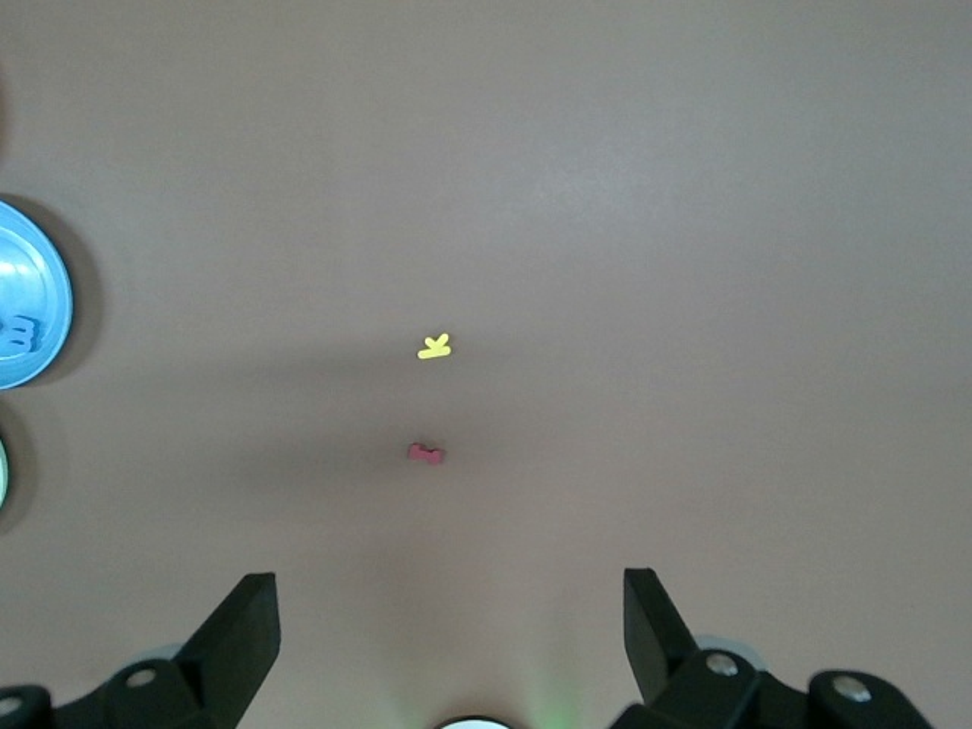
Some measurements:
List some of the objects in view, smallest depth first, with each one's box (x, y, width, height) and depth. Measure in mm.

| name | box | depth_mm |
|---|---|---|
| blue plastic plate | [0, 202, 73, 187] | 593 |
| yellow plastic piece | [418, 333, 33, 27] | 600 |
| pink plastic piece | [409, 443, 34, 22] | 624 |

